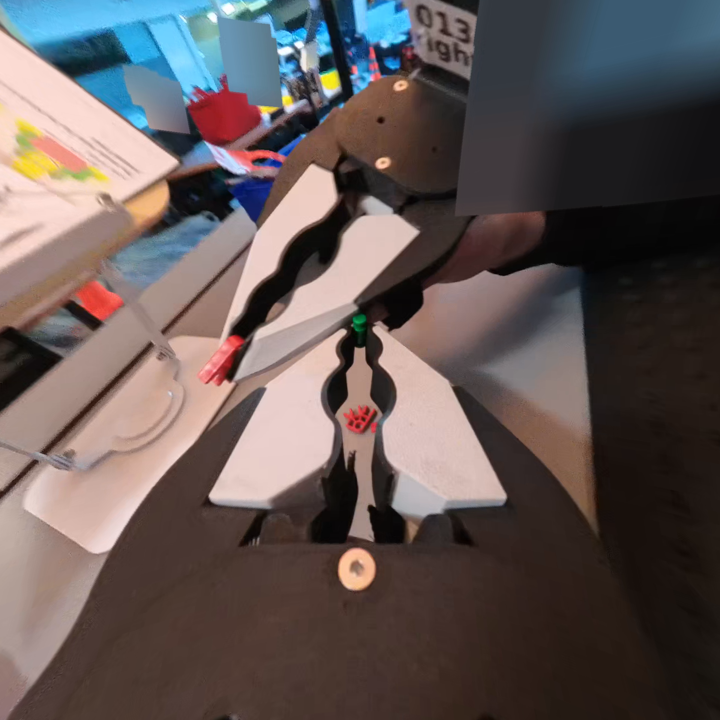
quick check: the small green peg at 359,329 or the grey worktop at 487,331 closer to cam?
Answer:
small green peg
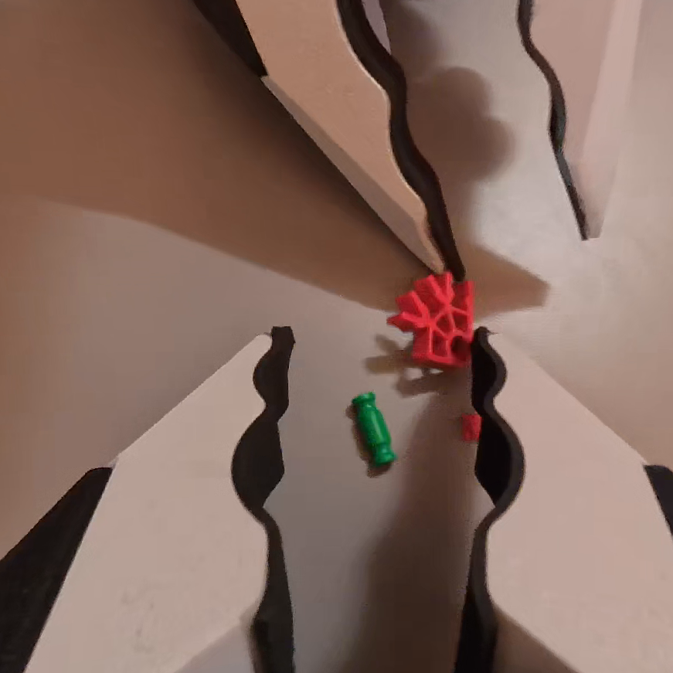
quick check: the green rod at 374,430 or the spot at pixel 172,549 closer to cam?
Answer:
spot at pixel 172,549
